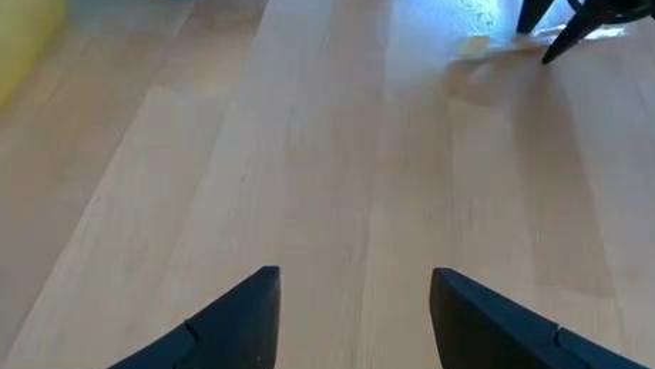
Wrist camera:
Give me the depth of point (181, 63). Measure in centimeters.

29.0cm

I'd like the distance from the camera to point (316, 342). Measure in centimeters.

20.3cm

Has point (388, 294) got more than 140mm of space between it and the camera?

yes

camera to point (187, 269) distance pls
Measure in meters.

0.210m

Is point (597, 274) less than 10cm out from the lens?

no

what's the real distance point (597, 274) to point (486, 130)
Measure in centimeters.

11.1cm

